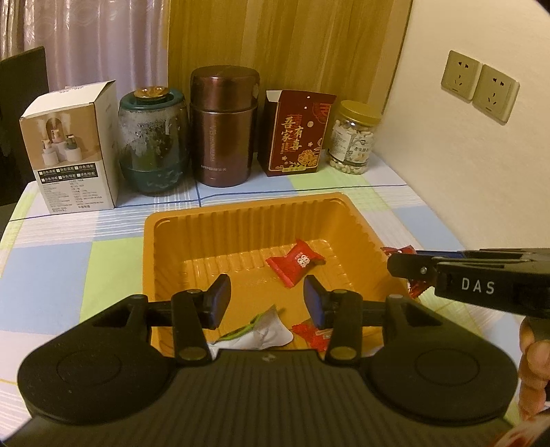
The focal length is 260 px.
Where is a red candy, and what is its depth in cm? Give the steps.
Location: (291, 267)
Endpoints: (277, 274), (310, 248)
Apparent size = √((310 - 277)² + (274 - 248)²) = 42 px
True size ≈ 5.4 cm
Depth = focal length × true size / apparent size = 260 × 5.4 / 42 = 33.4 cm
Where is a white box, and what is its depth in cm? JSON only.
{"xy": [69, 128], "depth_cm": 25.1}
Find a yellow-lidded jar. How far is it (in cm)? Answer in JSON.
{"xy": [352, 142], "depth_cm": 47.9}
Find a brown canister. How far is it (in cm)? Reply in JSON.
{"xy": [224, 92], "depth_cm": 33.8}
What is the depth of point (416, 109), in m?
0.471
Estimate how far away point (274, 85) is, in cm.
44.8
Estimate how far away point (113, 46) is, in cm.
83.0
